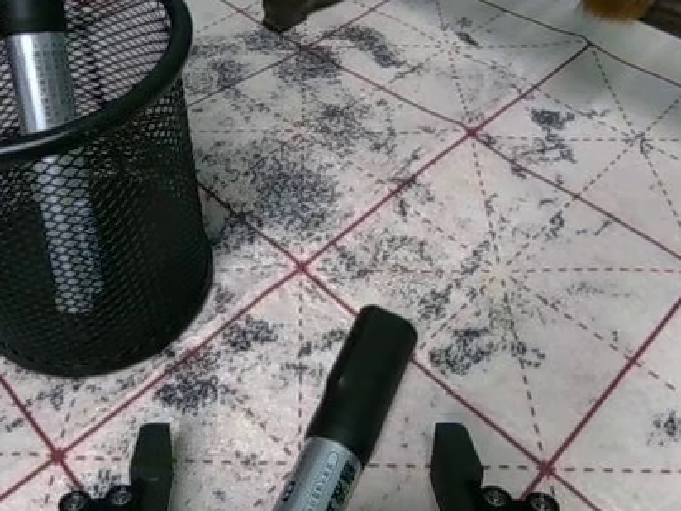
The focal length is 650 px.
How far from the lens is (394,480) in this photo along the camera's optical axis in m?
0.19

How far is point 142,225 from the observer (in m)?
0.17

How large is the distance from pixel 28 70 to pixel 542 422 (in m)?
0.18

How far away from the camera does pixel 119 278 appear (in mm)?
178

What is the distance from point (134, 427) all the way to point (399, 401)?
0.266 ft

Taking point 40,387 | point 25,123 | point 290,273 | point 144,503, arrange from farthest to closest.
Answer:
point 290,273, point 40,387, point 25,123, point 144,503

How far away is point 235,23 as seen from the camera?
0.34m

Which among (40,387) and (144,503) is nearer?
(144,503)

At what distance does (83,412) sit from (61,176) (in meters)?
0.09

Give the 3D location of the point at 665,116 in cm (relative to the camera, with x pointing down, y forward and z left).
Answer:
(-6.1, 30.0, -14.2)

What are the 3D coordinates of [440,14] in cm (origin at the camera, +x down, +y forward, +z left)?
(-12.8, 34.7, -5.2)

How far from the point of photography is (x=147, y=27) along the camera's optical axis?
184 millimetres

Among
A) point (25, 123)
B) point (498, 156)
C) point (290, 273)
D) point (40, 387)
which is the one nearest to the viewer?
point (25, 123)

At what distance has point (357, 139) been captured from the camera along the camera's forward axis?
0.28 metres

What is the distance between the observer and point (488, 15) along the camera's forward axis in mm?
348

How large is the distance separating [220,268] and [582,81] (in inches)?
7.69

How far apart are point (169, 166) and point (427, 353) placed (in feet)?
0.34

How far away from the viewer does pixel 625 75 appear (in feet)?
1.04

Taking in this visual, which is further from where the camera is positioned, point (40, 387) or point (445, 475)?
point (40, 387)

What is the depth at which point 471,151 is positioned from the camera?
0.28 meters

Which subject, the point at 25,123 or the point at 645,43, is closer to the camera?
the point at 25,123

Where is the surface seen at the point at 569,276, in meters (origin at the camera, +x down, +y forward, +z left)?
(0.007, 0.238, -0.080)

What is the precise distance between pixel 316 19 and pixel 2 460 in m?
0.26
